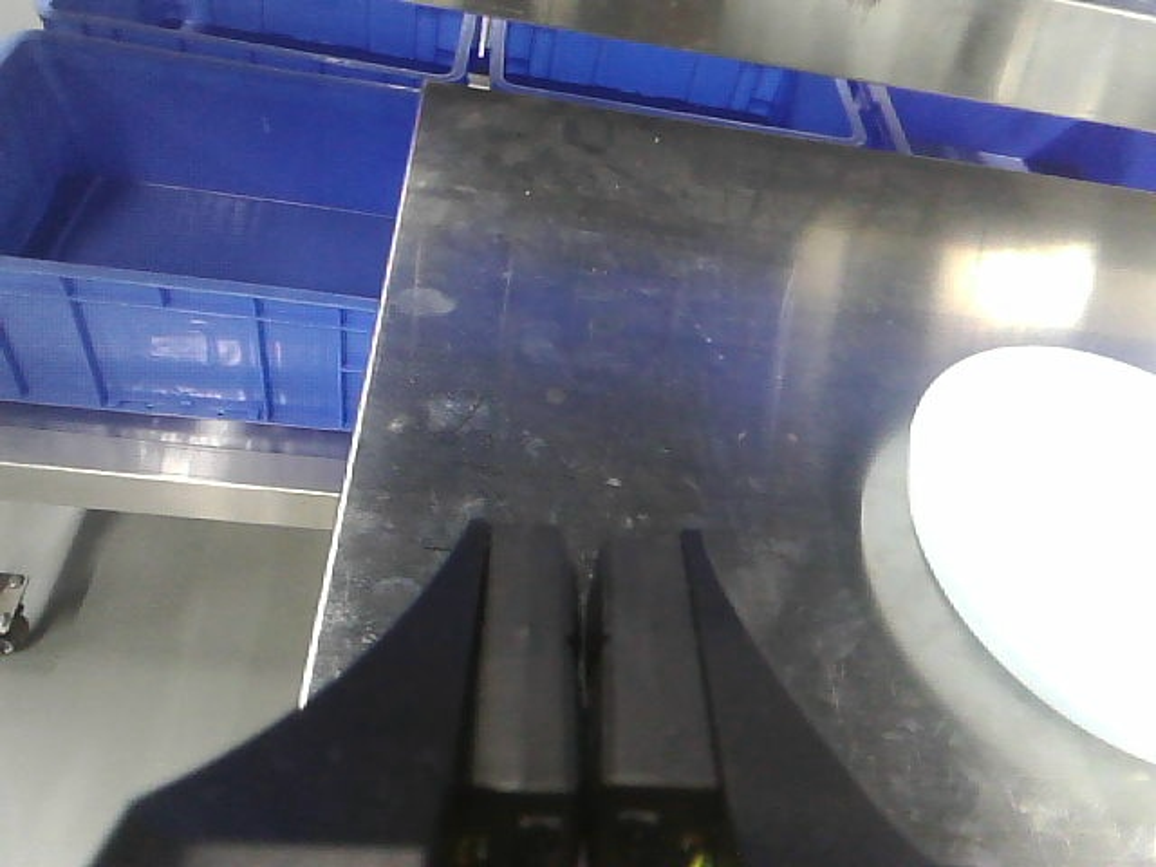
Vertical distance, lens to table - 0.265 meters.
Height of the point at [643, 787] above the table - 0.188 meters.
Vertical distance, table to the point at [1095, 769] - 0.000 meters.
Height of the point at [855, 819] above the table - 0.197 meters.
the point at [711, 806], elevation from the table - 0.190 meters.
